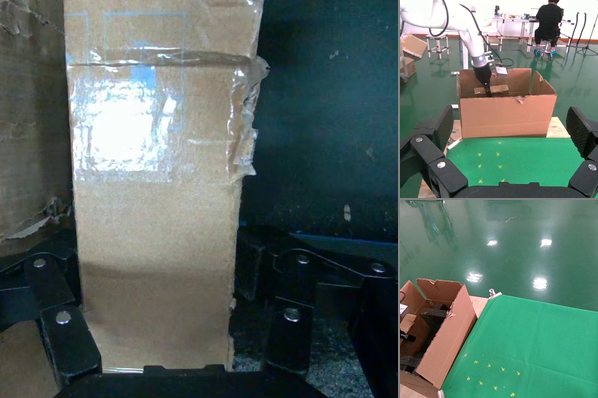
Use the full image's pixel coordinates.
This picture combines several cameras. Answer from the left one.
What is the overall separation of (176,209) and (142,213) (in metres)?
0.011

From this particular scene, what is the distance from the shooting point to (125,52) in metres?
0.107

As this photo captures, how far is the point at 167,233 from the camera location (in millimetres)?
123

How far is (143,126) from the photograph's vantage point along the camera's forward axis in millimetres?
113

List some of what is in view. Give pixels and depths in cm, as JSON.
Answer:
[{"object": "box", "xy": [162, 150], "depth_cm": 11.6}]

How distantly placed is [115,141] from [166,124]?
0.017 metres

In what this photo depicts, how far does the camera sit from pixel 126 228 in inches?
4.77

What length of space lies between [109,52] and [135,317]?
0.298 feet

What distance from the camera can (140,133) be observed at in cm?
11.4

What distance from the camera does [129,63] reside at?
10.8 cm

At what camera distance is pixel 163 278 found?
0.415 feet

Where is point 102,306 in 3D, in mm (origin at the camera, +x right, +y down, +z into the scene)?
(-35, 39, 128)

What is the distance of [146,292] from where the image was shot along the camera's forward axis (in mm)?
128

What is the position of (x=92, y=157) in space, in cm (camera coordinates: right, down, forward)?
(-3.5, -1.3, 11.5)
